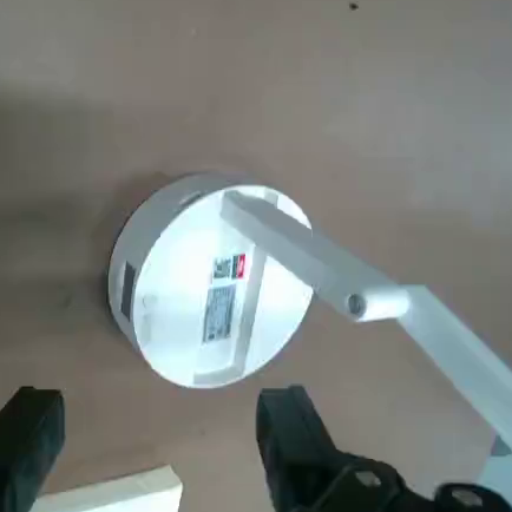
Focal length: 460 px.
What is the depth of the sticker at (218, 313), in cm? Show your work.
Real span: about 3.2 cm
Edges: (215, 340), (222, 286)
Span in pixels = sqrt((222 - 215)^2 + (340 - 286)^2) = 54 px
Depth = focal length * real span / span in pixels = 460 * 3.2 / 54 = 27.3 cm
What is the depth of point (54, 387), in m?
0.25
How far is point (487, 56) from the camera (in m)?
0.34
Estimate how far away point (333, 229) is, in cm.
31.7
